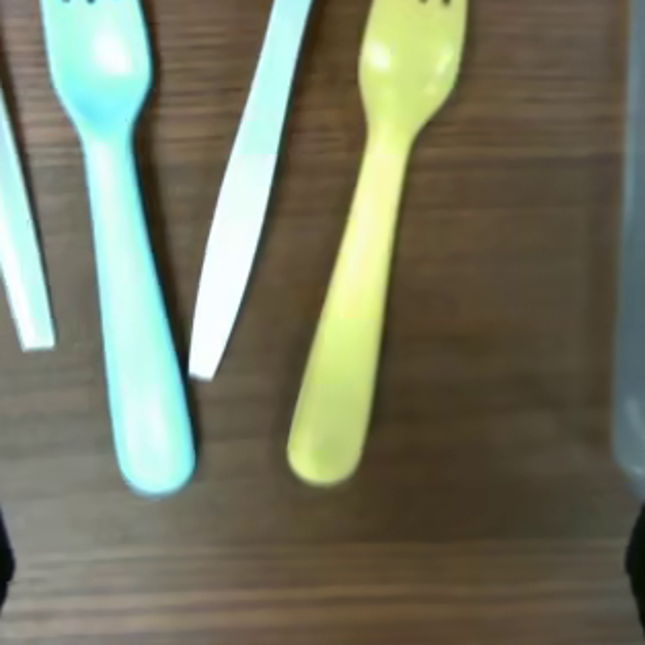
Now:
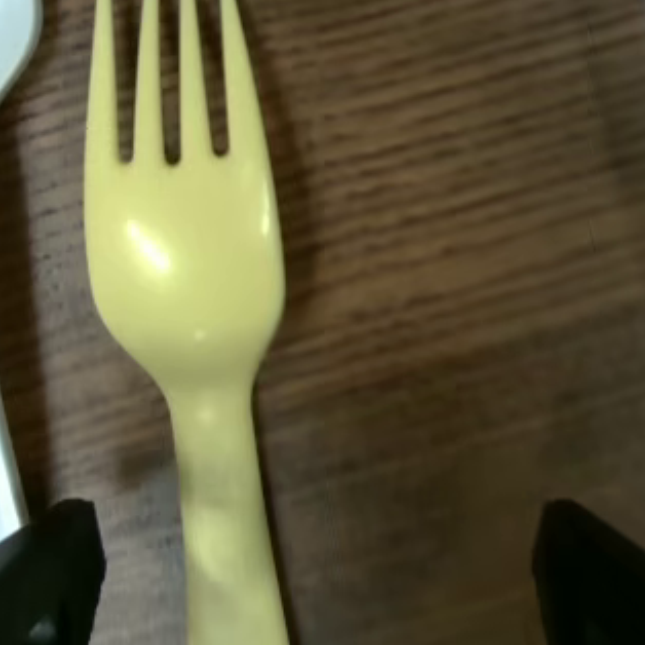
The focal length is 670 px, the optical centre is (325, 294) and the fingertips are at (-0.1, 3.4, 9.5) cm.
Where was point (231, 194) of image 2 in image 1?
[444, 28]
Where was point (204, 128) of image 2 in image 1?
out of view
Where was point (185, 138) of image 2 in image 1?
out of view
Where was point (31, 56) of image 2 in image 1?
out of view
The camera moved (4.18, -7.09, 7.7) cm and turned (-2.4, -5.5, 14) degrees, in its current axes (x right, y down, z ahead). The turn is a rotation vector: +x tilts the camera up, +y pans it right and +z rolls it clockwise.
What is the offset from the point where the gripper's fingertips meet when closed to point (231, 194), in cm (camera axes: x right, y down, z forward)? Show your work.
In image 1: (444, 28)
Lens distortion: small
Corrected for the turn = (444, 28) rotated by (2.4, 5.5, -14) degrees = (439, -40)
Shift in y = -40 - 194 = -234 px
Pixels from centre = -40 - 294 = -334 px
Depth = (focal length · move down - pixels from centre · move ahead) / shift = (670 · (-7.09) - (-334) · 7.7) / (-234) = (-4750.3 - (-2571.8)) / (-234) = -2178.5 / (-234) = 9.3 cm
Right of the camera = (x - centre x) · depth / focal length = (231 - 325) · 9.3 / 670 = -1.3 cm
Down from the camera = (y - centre y) · depth / focal length = (194 - 294) · 9.3 / 670 = -1.4 cm
Offset = (right, down, depth) - fingertips = (-1.3, -1.4, 9.3) - (-0.1, 3.4, 9.5) = (-1.2, -4.8, -0.2) cm
Would closing now pinch that exact spot? no
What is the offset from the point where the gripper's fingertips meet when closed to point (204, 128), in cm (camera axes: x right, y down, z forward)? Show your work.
In image 1: out of view, so can't triangulate
Depth ≈ 9.1 cm
Right of the camera = (x - centre x) · depth / focal length = (204 - 325) · 9.1 / 670 = -1.6 cm
Down from the camera = (y - centre y) · depth / focal length = (128 - 294) · 9.1 / 670 = -2.3 cm
Offset = (right, down, depth) - fingertips = (-1.6, -2.3, 9.1) - (-0.1, 3.4, 9.5) = (-1.5, -5.7, -0.4) cm
Would closing now pinch that exact spot? no
